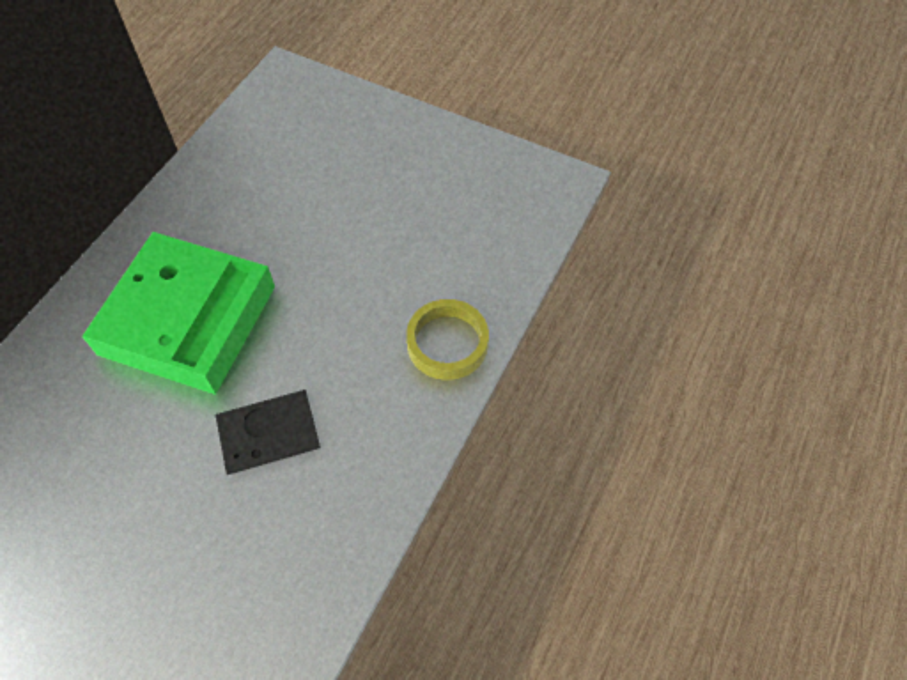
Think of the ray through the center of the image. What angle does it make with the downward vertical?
30 deg

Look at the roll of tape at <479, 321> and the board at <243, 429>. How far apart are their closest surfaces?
125 mm

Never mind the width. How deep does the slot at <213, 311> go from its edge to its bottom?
19 mm

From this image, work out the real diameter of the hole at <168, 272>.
21 mm

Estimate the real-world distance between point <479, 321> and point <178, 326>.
341 mm

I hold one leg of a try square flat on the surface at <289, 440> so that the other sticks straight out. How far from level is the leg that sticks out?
90 deg

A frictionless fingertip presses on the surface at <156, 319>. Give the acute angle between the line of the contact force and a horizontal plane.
90 deg

